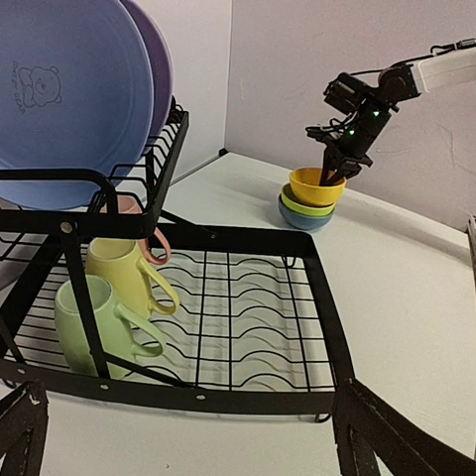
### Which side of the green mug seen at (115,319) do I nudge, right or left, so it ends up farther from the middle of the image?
right

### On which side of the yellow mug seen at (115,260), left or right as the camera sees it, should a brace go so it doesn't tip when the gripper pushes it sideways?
left

